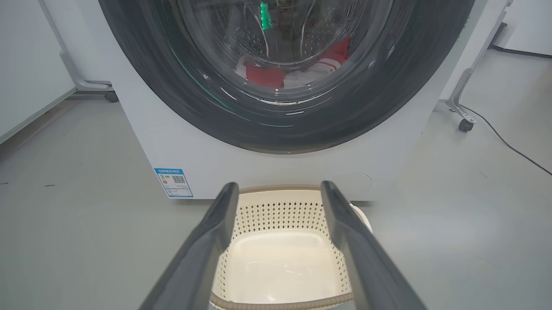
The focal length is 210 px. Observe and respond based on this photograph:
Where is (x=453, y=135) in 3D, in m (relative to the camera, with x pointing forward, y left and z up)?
(0.982, -0.840, 0.137)

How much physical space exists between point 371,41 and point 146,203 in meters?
0.577

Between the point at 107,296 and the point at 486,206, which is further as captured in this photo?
the point at 486,206

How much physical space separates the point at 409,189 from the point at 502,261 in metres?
0.284

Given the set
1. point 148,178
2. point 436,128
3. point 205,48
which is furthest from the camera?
point 436,128

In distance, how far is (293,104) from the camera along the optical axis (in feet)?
1.178

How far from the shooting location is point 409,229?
556 millimetres

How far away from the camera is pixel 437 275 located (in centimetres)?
47.1

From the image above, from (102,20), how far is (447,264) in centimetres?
81.0

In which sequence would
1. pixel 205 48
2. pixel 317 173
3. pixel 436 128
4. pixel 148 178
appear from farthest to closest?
pixel 436 128, pixel 148 178, pixel 317 173, pixel 205 48

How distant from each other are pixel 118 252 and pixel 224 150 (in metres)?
0.302

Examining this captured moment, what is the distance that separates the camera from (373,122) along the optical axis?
332 mm

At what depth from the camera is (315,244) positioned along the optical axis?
47.0cm

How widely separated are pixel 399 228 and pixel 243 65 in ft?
1.799

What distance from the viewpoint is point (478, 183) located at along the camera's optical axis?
0.744 metres

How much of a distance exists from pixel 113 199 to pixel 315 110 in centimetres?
51.4

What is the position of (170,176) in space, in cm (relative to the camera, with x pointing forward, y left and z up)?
(45.2, 22.8, -2.7)

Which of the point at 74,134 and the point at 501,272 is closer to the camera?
the point at 501,272

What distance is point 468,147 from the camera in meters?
0.925

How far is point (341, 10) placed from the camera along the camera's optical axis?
314 mm

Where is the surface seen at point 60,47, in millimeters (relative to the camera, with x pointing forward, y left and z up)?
(743, 818, 441)

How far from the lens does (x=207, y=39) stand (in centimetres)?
30.9

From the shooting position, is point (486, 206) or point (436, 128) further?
point (436, 128)
